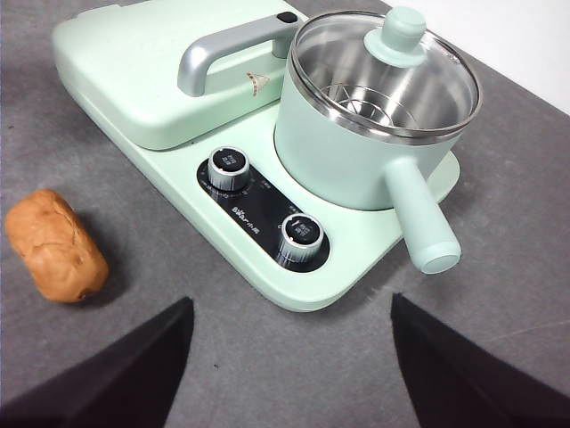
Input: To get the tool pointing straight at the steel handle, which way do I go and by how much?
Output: 0.052 meters left; 0.077 meters up
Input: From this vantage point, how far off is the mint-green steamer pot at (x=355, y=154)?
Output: Roughly 0.298 meters
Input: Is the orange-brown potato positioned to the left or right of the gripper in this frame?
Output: Left
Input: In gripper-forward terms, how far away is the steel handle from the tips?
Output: Roughly 0.261 meters
